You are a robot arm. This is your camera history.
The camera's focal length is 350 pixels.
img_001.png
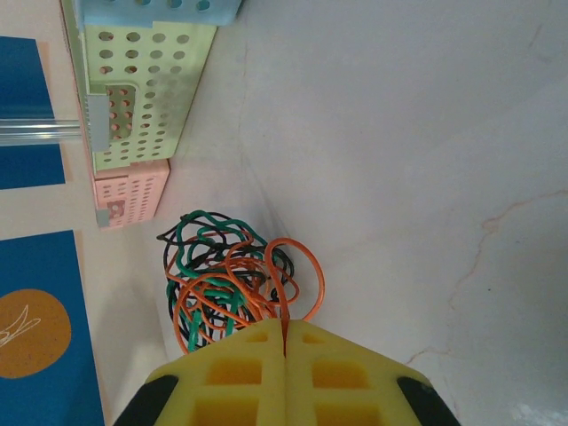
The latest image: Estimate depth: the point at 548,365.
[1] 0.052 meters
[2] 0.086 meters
[2]

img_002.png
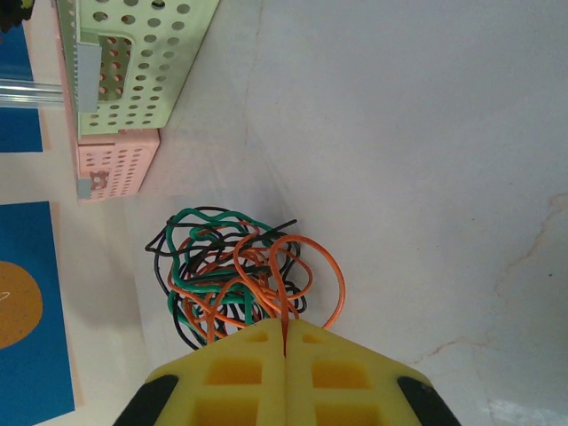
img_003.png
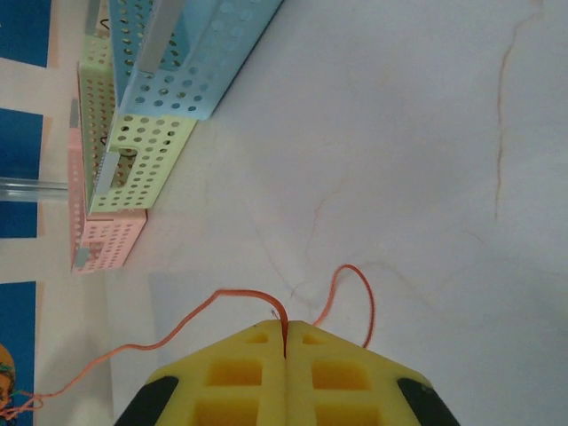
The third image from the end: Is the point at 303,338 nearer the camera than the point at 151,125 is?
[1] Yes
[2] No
[1]

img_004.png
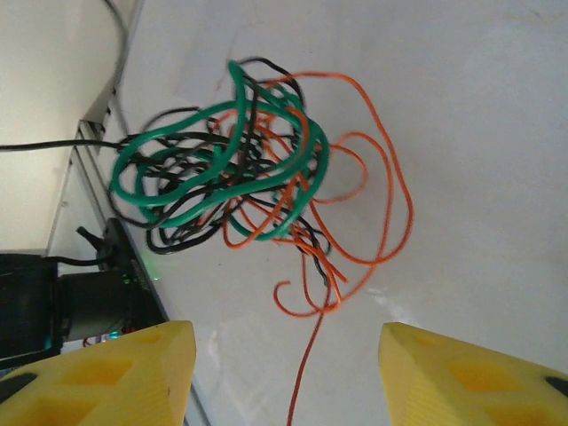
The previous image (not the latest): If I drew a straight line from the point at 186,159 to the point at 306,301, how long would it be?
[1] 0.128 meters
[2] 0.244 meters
[2]

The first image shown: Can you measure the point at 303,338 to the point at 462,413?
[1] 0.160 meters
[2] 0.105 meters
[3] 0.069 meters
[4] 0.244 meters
[3]

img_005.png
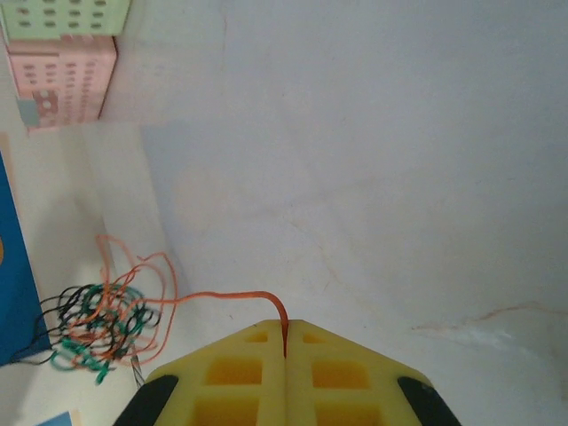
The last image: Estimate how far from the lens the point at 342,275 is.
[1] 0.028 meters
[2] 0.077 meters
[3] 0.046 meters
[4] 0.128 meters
[4]

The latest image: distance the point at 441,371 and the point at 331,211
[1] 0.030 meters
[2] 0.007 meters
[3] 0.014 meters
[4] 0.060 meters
[4]

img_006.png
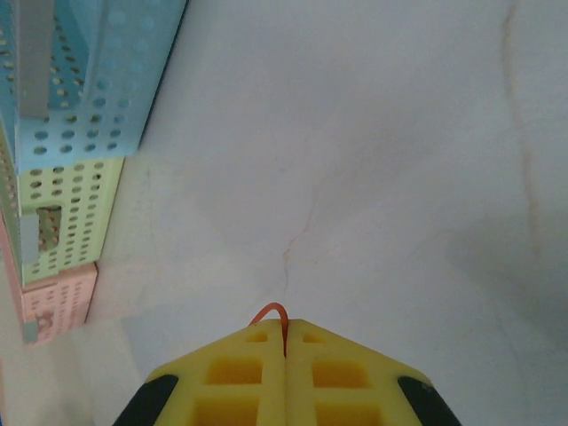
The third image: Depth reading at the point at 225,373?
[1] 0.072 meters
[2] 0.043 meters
[1]

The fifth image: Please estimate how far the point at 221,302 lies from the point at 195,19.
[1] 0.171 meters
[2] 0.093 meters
[1]

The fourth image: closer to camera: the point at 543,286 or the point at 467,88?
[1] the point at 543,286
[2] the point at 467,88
[1]

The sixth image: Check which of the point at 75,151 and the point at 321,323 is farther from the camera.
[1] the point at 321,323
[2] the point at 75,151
[2]

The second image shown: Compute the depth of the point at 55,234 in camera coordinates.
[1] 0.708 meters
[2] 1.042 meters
[1]

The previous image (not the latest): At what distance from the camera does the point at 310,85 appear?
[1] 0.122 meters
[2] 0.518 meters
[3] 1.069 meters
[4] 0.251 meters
[1]

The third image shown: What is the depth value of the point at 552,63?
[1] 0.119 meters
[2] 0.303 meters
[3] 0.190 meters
[1]

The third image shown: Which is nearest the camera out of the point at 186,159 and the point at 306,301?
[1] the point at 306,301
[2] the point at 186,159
[1]

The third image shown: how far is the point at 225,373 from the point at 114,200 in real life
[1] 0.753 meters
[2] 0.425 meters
[2]

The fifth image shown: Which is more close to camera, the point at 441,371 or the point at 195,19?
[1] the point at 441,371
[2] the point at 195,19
[1]

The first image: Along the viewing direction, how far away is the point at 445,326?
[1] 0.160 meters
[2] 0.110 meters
[2]

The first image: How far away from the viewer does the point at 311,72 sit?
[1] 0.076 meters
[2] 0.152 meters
[2]

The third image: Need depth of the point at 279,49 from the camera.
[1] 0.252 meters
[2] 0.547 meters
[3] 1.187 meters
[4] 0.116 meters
[1]

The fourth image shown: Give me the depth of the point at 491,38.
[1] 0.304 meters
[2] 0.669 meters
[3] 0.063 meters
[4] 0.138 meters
[4]

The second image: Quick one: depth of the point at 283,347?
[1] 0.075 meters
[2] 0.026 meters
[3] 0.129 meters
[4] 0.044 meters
[1]

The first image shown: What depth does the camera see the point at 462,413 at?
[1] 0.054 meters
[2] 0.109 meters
[2]

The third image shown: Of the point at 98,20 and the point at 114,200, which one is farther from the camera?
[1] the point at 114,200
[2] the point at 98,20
[2]

